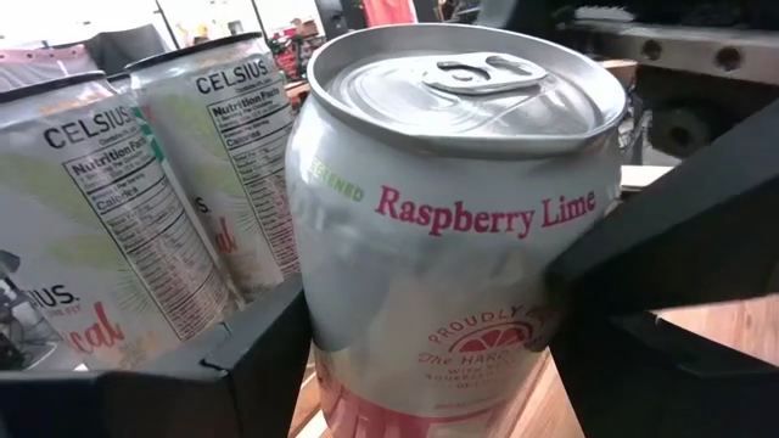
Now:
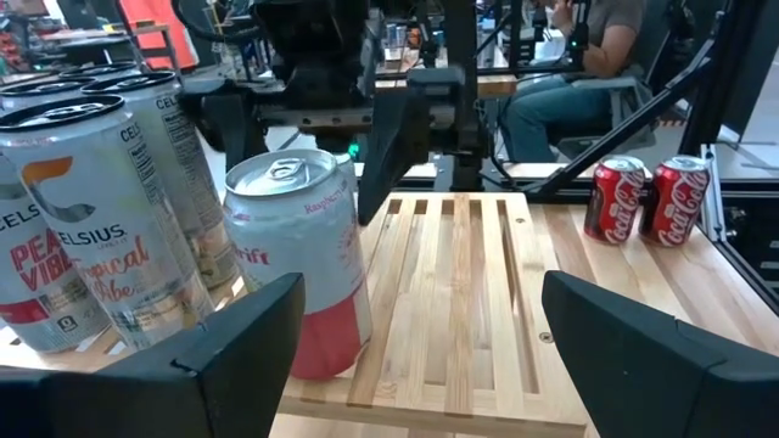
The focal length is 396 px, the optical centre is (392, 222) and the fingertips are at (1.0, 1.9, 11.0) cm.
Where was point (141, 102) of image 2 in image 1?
[160, 86]
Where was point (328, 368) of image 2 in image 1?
out of view
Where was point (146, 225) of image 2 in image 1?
[112, 288]
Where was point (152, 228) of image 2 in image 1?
[126, 290]
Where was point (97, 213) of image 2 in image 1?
[25, 266]
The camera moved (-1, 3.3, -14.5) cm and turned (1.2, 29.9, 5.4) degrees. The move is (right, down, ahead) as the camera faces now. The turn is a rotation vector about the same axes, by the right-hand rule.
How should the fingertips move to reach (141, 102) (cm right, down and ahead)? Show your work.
In image 1: (160, 86)
Lens distortion: small
With the camera's turn undone = (160, 86) rotated by (-1.2, -29.9, -5.4) degrees = (-323, 50)
Shift in x = -323 − 141 = -464 px
Pixels from centre = -323 − 392 = -715 px
Depth = (focal length × move right − pixels from centre × move ahead) / shift = (396 × (-1) − (-715) × (-14.5)) / (-464) = (-396 − 10367.5) / (-464) = -10763.5 / (-464) = 23.2 cm
Right of the camera = (x − centre x) × depth / focal length = (141 − 392) × 23.2 / 396 = -14.7 cm
Down from the camera = (y − centre y) × depth / focal length = (102 − 222) × 23.2 / 396 = -7.0 cm
From the fingertips = (right, down, depth) − fingertips = (-14.7, -7.0, 23.2) − (1.0, 1.9, 11.0) = (-15.7, -8.9, 12.2) cm
Would the fingertips close on that exact spot? no
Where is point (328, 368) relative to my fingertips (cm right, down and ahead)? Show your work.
In image 1: out of view, so can't triangulate
Estimated depth ≈ 22.7 cm
Right of the camera = (x − centre x) × depth / focal length = (328 − 392) × 22.7 / 396 = -3.7 cm
Down from the camera = (y − centre y) × depth / focal length = (368 − 222) × 22.7 / 396 = 8.4 cm
From the fingertips = (right, down, depth) − fingertips = (-3.7, 8.4, 22.7) − (1.0, 1.9, 11.0) = (-4.7, 6.5, 11.7) cm
Would the fingertips close on that exact spot? no
